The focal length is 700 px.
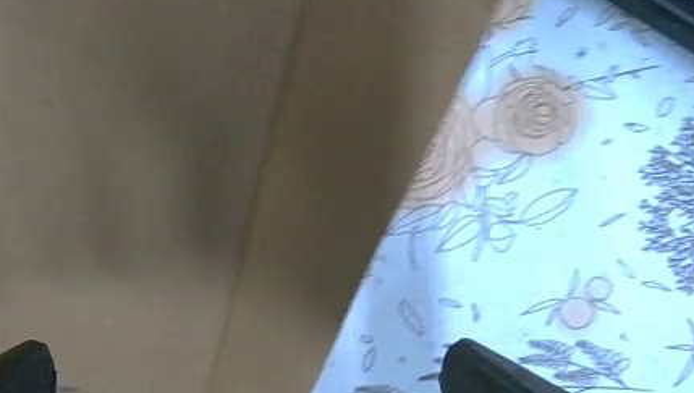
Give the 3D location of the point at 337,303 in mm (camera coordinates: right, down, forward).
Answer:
(-2, 23, 151)

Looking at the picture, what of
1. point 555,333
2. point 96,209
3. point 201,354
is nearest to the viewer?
point 96,209

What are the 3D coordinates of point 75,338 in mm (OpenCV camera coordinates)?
(-76, 40, 186)

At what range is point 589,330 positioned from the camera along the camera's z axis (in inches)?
9.52

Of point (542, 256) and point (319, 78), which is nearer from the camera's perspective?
point (319, 78)

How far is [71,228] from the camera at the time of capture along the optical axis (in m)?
0.15

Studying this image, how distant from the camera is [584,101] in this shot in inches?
9.82

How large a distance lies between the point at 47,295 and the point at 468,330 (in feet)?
0.44

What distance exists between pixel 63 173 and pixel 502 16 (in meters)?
0.16

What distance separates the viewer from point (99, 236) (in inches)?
6.14

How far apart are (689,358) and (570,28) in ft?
0.39

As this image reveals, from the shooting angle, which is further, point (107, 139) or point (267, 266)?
point (267, 266)

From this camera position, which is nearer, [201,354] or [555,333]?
[201,354]

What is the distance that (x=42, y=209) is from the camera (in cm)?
14.8

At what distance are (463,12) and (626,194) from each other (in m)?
0.17

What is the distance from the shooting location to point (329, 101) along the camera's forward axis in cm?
12.1

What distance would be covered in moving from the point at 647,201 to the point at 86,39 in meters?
0.20

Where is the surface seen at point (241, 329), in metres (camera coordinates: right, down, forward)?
(-0.028, 0.035, 0.180)

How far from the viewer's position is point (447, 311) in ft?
0.77

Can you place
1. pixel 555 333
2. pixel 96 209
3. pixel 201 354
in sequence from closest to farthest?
1. pixel 96 209
2. pixel 201 354
3. pixel 555 333

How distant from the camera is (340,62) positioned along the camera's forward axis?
0.380 ft

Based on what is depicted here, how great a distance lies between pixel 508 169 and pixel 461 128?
0.067ft

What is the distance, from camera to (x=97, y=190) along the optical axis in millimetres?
145
